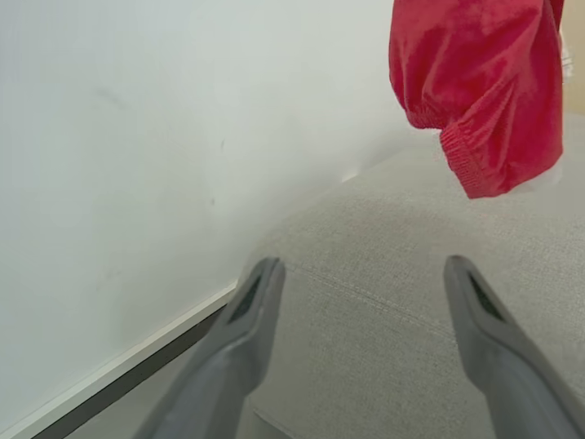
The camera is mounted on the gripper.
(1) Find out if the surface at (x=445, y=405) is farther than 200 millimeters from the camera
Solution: yes
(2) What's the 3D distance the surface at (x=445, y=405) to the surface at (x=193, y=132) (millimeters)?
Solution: It's about 493 millimeters.
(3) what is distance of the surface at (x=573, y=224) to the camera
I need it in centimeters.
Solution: Roughly 41.4 centimeters.
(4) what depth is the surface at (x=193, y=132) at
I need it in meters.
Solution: I'd say 0.614 meters.
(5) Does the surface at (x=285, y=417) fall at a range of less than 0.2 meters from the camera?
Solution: no
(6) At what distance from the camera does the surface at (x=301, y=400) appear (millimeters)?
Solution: It's about 427 millimeters away.
